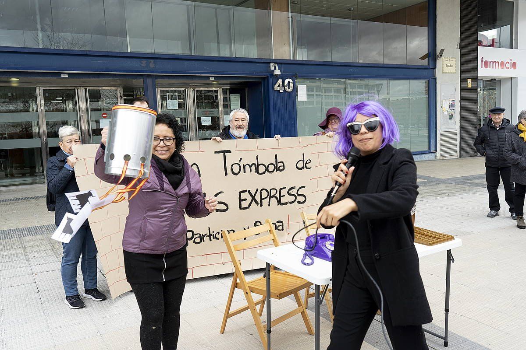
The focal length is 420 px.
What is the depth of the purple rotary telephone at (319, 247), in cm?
293.8
